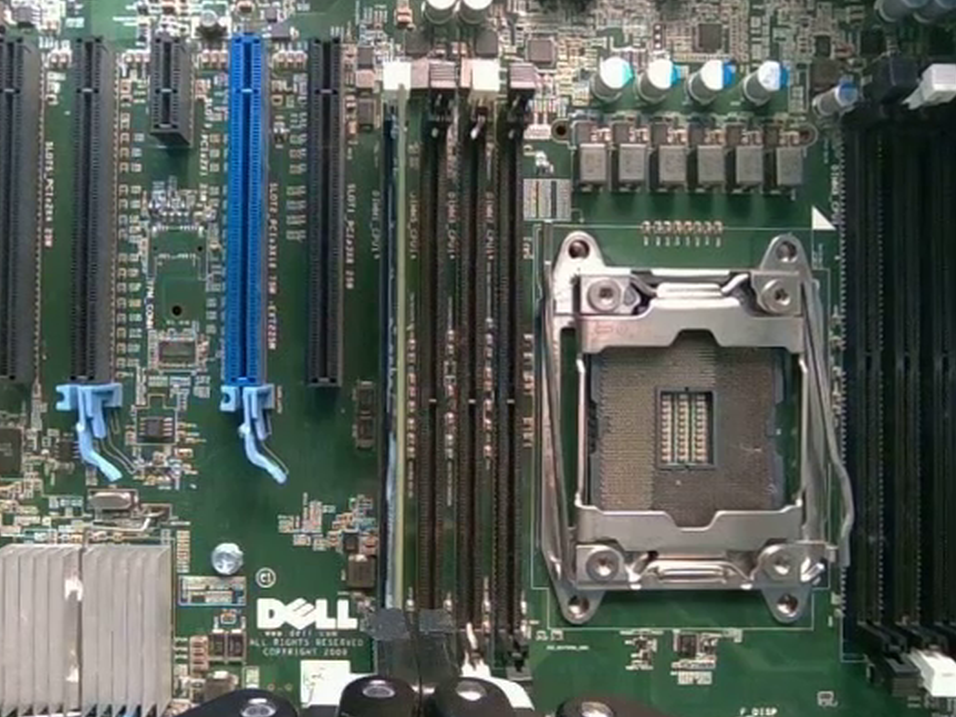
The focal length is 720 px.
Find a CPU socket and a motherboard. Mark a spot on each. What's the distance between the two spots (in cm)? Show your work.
CPU socket: pixel (692, 473), depth ~ 19.0 cm
Motherboard: pixel (311, 283), depth ~ 18.8 cm
Difference in the image plane ~ 11.3 cm
Depth difference = 19.0 - 18.8 = 0.2 cm
Distance = sqrt(difference in the image plane**2 + depth difference**2) = sqrt(11.3**2 + 0.2**2) = 11.3 cm
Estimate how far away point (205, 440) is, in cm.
19.2
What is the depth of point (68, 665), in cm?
18.3
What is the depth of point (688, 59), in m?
0.195
